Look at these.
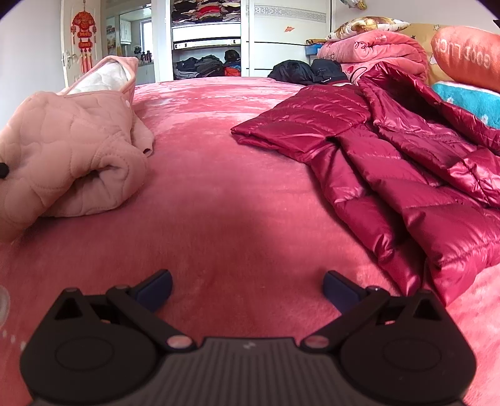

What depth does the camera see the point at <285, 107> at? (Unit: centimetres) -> 31.2
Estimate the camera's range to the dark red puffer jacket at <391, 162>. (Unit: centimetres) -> 19.1
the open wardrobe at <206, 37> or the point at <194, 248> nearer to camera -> point at <194, 248>
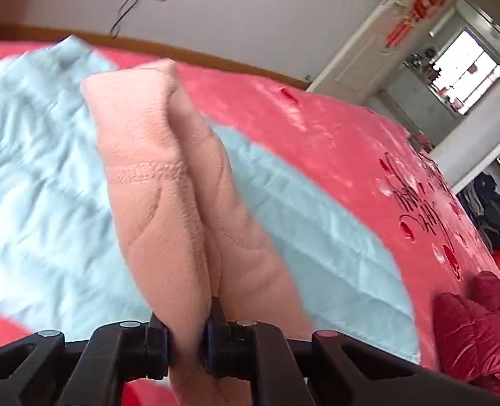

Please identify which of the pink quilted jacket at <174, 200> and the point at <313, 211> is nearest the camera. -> pink quilted jacket at <174, 200>
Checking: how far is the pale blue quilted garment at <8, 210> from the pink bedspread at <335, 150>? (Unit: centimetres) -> 51.7
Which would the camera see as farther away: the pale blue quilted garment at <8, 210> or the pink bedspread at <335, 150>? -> pink bedspread
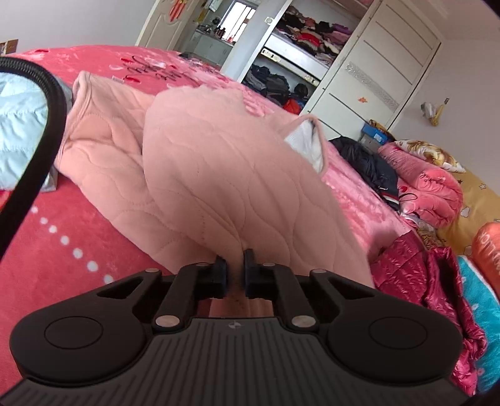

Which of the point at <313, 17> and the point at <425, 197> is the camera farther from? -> point at <313, 17>
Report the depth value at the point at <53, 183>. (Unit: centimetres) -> 16.1
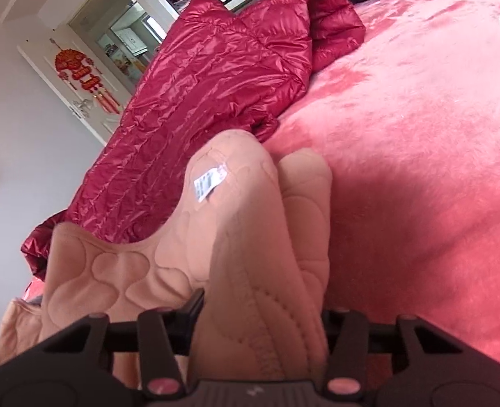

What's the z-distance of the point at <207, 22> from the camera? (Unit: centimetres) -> 42.7
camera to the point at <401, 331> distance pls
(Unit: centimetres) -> 7.4
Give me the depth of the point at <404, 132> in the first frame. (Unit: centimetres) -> 23.4
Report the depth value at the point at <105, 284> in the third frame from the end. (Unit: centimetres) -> 19.2
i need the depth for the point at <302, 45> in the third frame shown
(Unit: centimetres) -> 209.4
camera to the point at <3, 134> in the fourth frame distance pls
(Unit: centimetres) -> 168.7
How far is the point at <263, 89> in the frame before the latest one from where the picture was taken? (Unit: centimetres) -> 243.7
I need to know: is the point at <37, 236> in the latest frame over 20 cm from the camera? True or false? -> true
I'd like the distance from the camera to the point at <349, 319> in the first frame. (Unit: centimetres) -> 6.5
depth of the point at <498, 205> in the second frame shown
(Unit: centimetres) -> 221.0
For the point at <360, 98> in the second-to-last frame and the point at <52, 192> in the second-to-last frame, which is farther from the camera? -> point at <360, 98> in the second-to-last frame
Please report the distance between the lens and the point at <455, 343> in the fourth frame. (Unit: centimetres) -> 6.2
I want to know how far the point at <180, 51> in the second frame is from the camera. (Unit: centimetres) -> 176.2
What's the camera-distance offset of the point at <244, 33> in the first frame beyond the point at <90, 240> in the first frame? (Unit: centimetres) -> 158.0
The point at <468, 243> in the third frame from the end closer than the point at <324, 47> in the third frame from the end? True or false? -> true
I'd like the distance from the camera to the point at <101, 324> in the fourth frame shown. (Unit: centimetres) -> 7.6
